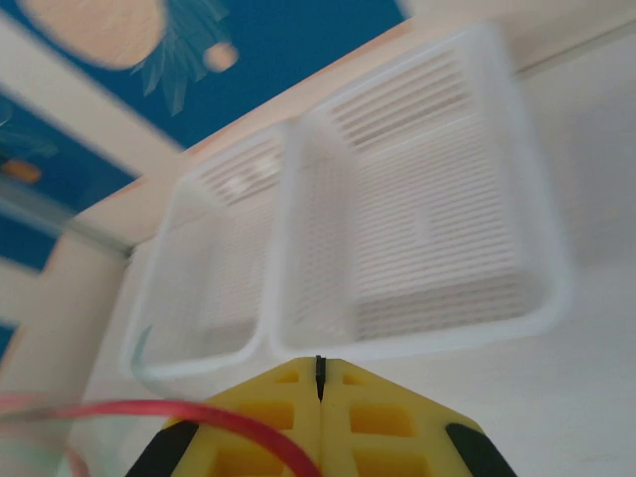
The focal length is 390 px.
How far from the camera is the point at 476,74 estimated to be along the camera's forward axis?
0.441m

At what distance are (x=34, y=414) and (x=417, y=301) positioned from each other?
29.99 inches

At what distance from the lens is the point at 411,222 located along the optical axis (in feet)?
1.520

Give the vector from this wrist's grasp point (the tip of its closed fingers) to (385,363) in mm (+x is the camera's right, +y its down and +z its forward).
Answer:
(71, 97, 314)

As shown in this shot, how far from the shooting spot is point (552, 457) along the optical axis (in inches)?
11.51

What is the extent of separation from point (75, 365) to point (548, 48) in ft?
3.245

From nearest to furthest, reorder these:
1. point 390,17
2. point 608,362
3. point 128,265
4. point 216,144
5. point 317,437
point 317,437, point 608,362, point 390,17, point 216,144, point 128,265

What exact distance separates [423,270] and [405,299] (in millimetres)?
37

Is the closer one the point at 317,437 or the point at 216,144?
the point at 317,437

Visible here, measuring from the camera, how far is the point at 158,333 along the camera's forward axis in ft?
1.830

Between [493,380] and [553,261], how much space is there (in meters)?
0.136

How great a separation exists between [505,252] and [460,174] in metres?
0.116

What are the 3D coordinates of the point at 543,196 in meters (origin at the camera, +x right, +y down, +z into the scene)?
(0.166, -0.031, 0.283)

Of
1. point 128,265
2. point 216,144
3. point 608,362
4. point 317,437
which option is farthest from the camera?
point 128,265

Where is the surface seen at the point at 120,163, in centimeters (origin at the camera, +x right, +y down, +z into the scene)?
(-35.2, -13.5, 69.9)

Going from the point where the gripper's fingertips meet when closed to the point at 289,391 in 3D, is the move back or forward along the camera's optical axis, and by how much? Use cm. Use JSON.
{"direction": "back", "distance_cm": 2.0}

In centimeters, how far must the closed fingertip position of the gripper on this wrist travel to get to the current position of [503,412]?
30.0

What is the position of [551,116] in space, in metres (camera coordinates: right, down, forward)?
(0.259, -0.134, 0.427)

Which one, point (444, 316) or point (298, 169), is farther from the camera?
point (298, 169)

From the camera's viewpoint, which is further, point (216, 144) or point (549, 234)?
point (216, 144)

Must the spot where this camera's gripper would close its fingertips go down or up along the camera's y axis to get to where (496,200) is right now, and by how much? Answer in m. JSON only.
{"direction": "up", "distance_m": 0.074}

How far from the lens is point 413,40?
473 mm

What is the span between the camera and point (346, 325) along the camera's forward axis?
17.29 inches

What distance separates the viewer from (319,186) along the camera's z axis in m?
0.504

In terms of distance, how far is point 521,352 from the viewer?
13.29 inches

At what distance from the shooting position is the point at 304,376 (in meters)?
0.081

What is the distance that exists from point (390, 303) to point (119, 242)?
0.757 meters
